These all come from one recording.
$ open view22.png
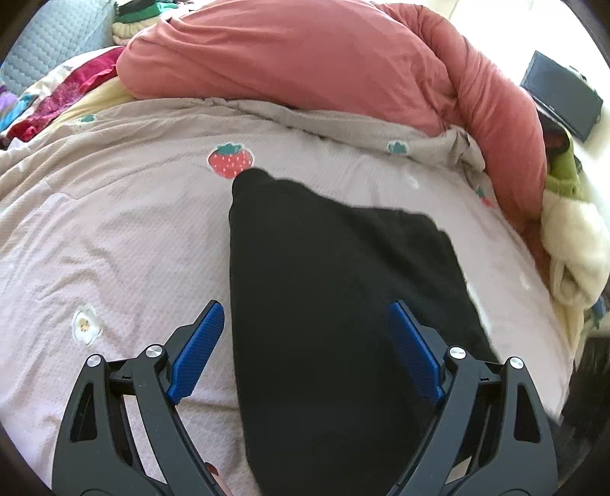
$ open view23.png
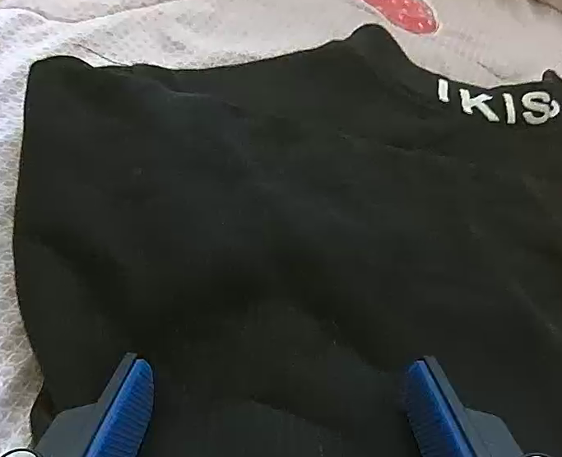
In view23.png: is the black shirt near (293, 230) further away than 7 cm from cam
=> Yes.
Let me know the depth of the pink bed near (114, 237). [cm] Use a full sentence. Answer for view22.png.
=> Along the camera's viewing axis, the pink bed near (114, 237) is 17.0 cm out.
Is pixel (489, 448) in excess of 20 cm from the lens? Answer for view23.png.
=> No.
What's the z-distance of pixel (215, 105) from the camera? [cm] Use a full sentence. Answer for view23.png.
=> Looking through the camera, pixel (215, 105) is about 17.8 cm away.
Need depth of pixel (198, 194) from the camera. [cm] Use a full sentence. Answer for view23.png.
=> From the lens, pixel (198, 194) is about 14.8 cm away.
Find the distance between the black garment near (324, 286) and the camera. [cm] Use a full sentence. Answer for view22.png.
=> The photo places the black garment near (324, 286) at a depth of 13.6 cm.
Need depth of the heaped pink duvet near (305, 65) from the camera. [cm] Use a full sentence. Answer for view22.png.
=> Along the camera's viewing axis, the heaped pink duvet near (305, 65) is 28.2 cm out.
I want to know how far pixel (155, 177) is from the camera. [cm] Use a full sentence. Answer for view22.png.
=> The photo places pixel (155, 177) at a depth of 22.4 cm.
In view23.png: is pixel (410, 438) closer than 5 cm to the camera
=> No.
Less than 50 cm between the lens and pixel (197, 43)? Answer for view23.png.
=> Yes.
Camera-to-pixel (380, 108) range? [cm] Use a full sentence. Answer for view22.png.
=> Pixel (380, 108) sits 33.6 cm from the camera.
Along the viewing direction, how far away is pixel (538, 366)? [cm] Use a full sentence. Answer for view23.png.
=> From the lens, pixel (538, 366) is about 14.2 cm away.
